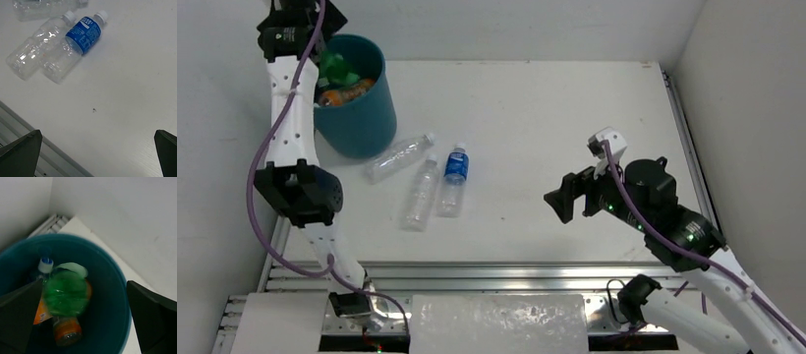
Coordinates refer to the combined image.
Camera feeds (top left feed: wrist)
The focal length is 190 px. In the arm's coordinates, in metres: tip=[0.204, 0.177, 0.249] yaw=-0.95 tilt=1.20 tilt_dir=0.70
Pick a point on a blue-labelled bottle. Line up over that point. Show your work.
Blue-labelled bottle: at (84, 35)
Spot straight below the gripper: (124, 158)
Error right in the picture ≈ -0.072 m
Error up in the picture ≈ 0.270 m
Picture right, in the arm's axes = (cos(yaw), sin(yaw)) = (cos(-0.95), sin(-0.95)) = (0.582, -0.813)
Picture up, in the arm's axes = (-sin(yaw), cos(yaw)) = (0.813, 0.582)
Move = error right × picture right + error up × picture up = -0.072 × (0.582, -0.813) + 0.270 × (0.813, 0.582) = (0.178, 0.216) m
New position = tip + move = (0.204, 0.177) + (0.178, 0.216) = (0.382, 0.393) m
Length of the move = √(0.178² + 0.216²) = 0.280 m
Lined up to begin with (within 0.02 m)? 0.280 ≥ 0.02, so no
